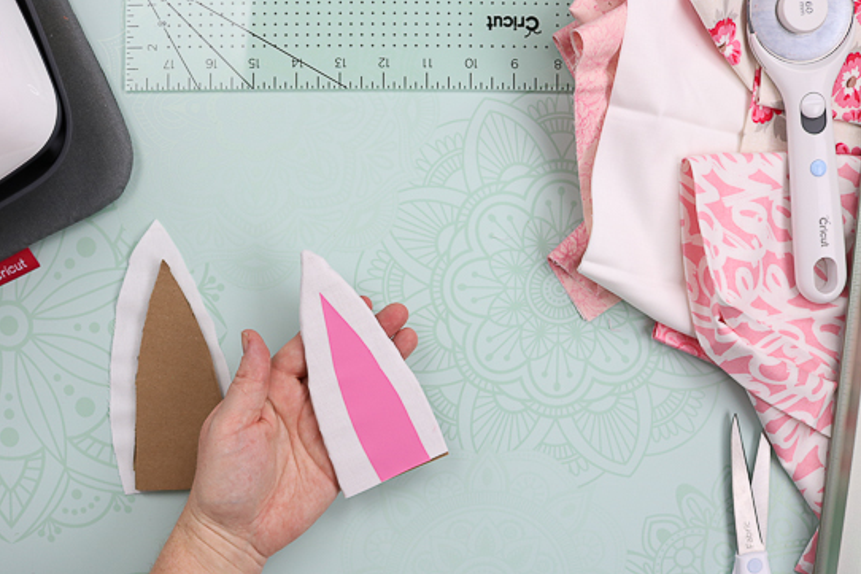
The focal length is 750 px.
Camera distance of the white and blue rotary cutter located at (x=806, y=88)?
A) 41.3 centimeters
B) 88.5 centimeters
A)
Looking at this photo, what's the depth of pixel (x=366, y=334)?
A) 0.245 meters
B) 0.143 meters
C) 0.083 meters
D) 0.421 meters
D)
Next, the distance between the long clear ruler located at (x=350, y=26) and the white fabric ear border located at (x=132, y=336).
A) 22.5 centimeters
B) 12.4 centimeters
A)
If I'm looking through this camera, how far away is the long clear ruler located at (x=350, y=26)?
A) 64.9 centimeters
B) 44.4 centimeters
B)
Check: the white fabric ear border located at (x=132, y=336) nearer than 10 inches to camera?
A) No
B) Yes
A)
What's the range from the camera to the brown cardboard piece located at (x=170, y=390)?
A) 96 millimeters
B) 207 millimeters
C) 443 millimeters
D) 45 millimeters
C)
